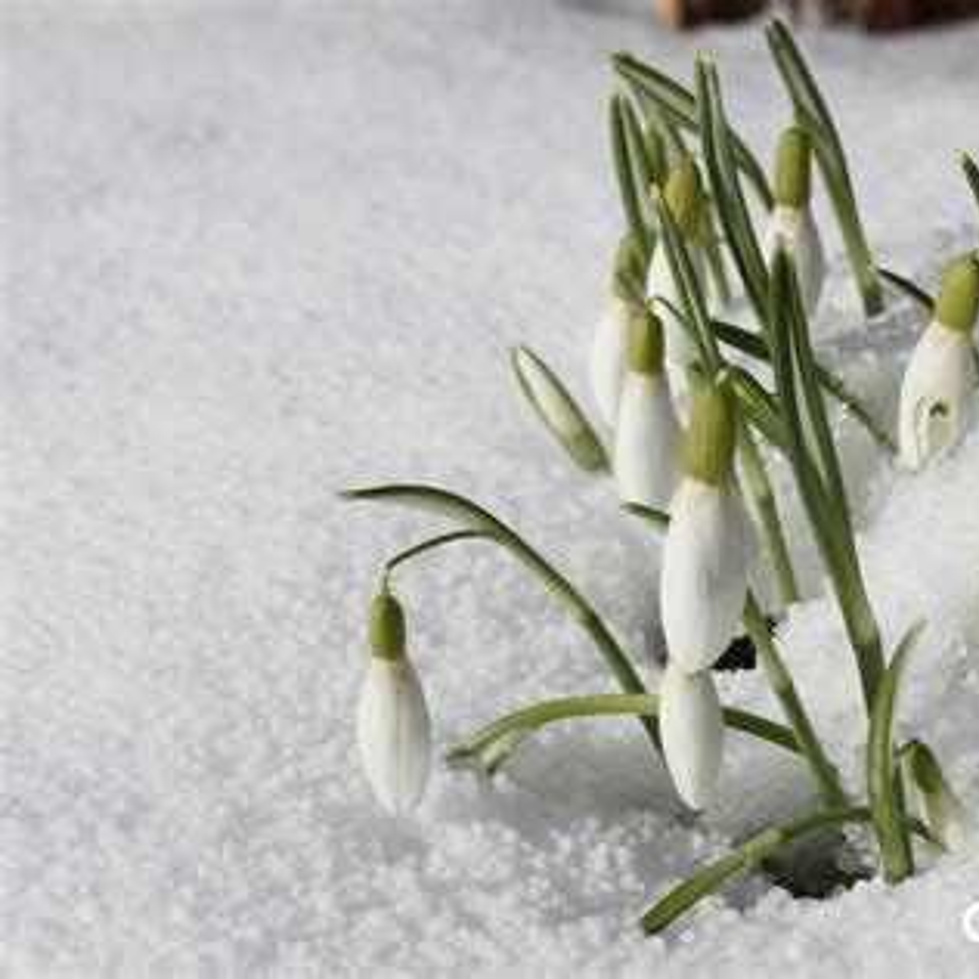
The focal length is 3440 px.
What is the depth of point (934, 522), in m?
0.43
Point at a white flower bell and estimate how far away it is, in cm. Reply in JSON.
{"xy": [704, 540], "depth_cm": 34.7}
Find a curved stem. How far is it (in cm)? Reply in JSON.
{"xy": [593, 707], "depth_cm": 38.3}
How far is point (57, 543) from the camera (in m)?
0.46
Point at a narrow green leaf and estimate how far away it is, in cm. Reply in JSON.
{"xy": [825, 159], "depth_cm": 45.4}
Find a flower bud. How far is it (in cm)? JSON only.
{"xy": [391, 714], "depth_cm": 37.1}
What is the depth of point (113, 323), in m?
0.55
